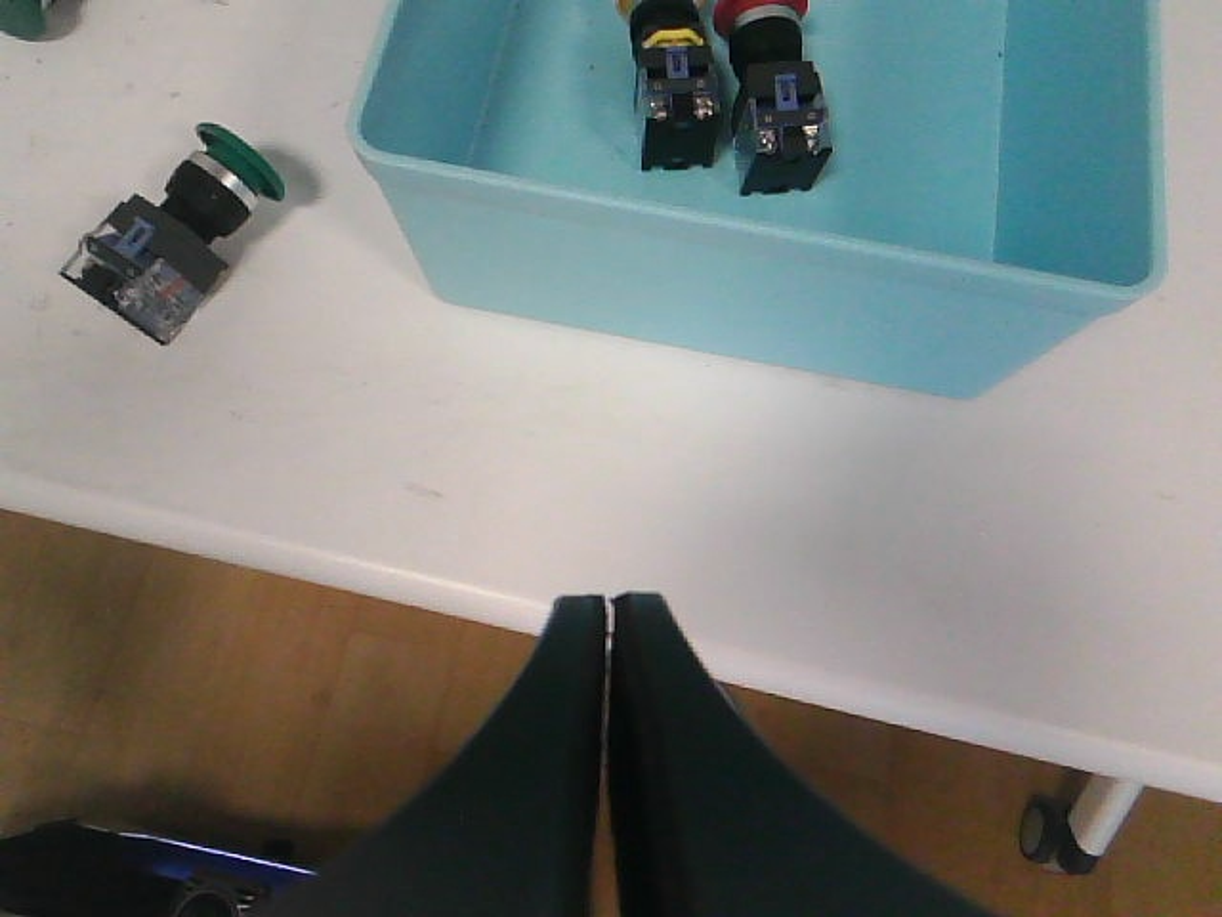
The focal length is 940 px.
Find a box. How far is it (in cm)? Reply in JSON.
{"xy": [982, 218], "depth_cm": 39.8}
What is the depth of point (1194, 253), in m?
0.402
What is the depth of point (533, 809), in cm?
6.9
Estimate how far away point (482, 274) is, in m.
0.354
